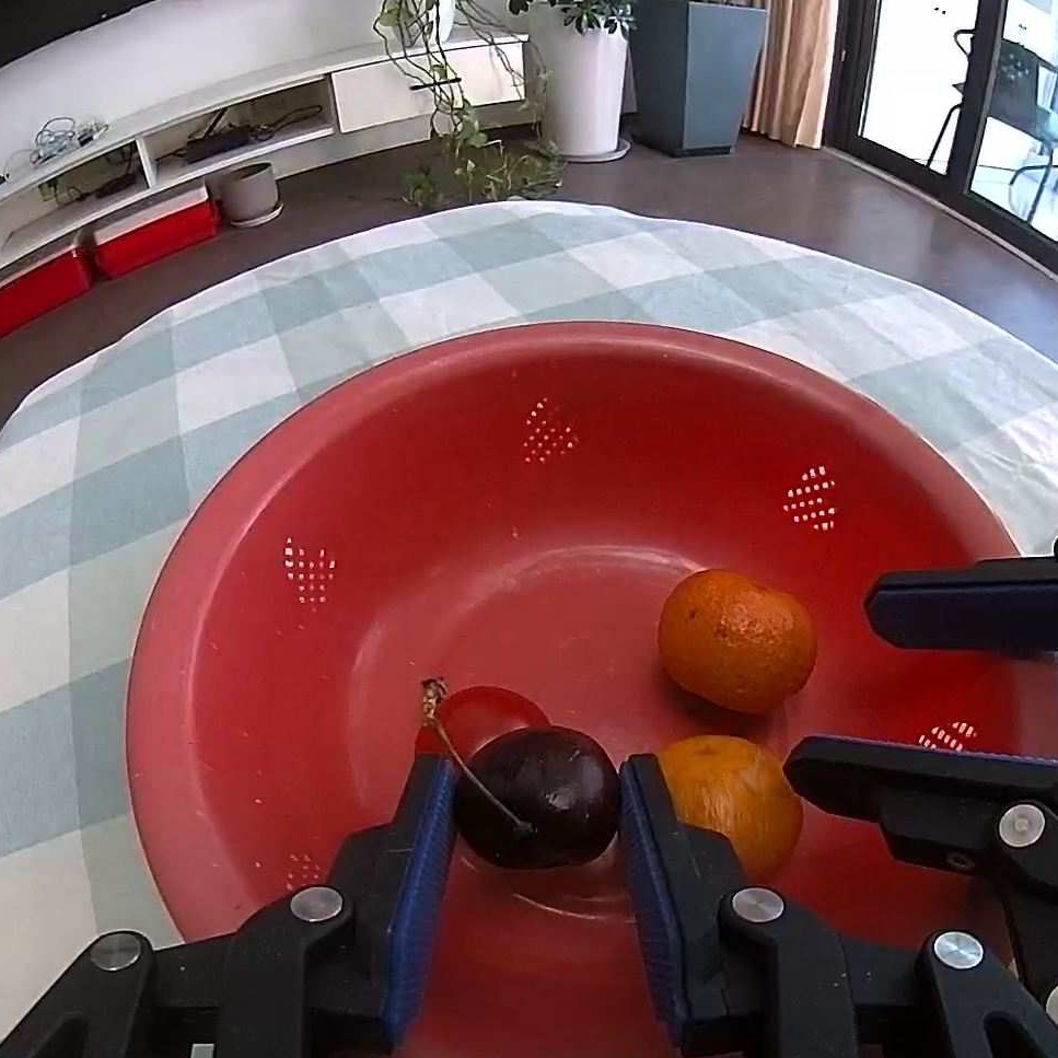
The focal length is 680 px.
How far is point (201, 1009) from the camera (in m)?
0.064
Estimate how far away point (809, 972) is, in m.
0.065
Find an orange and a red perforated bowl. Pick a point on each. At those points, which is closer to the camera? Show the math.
Orange: at (740, 641), depth: about 15.1 cm
Red perforated bowl: at (490, 508), depth: about 20.0 cm
Comparison: 15.1 < 20.0
Closer to the camera: orange
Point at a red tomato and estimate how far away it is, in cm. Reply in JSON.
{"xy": [485, 711], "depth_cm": 15.2}
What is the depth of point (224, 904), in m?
0.095
